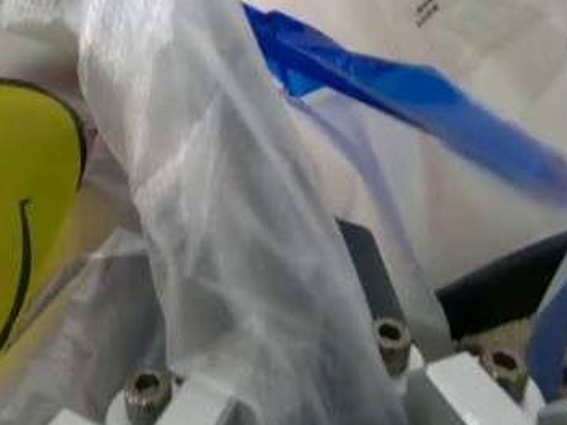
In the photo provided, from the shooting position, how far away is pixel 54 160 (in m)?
0.131

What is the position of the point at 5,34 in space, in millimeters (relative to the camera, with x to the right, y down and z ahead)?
(-66, -32, 118)

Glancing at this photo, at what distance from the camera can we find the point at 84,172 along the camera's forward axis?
0.136 m

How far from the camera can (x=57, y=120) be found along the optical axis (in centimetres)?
12.9

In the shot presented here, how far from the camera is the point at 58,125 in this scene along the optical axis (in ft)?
0.424

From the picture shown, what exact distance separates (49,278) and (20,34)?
4.9cm

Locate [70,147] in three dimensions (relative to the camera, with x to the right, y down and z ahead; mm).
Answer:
(-56, -13, 132)

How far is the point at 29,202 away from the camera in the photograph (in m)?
0.130

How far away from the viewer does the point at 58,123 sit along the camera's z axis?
5.08 inches

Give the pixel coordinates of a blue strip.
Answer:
(440, 112)

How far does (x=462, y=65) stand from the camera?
1.286 ft

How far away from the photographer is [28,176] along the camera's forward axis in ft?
0.421

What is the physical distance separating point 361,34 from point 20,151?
0.300 m
